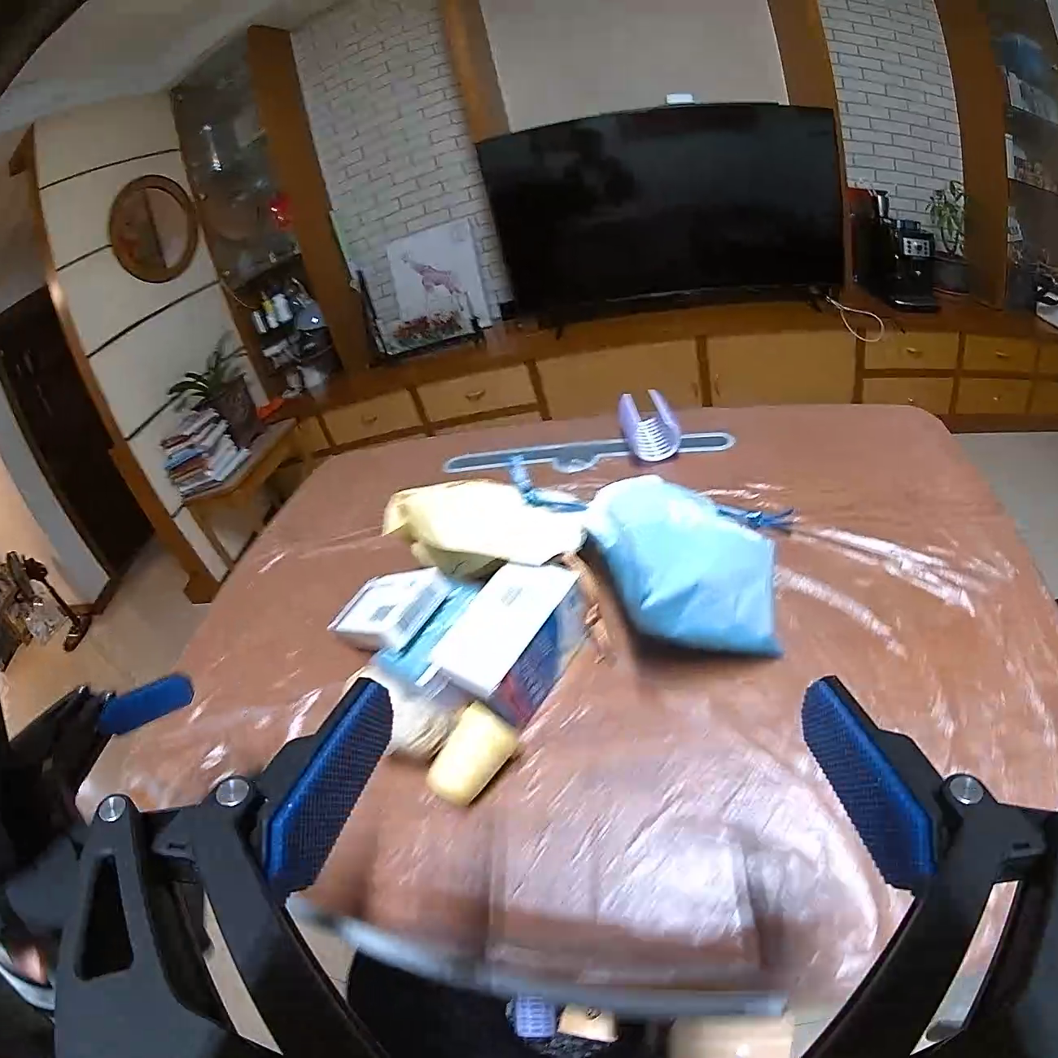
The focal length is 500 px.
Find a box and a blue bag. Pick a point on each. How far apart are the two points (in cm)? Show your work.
Box: pixel (518, 633), depth ≈ 24.1 cm
Blue bag: pixel (690, 574), depth ≈ 21.8 cm
Offset across the image ≈ 8.5 cm
Depth offset = 24.1 − 21.8 = 2.3 cm
Straight-line distance = √(offset across the image² + depth offset²) = √(8.5² + 2.3²) = 8.8 cm
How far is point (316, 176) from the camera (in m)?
1.430
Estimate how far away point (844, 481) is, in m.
0.350
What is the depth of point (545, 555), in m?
0.273
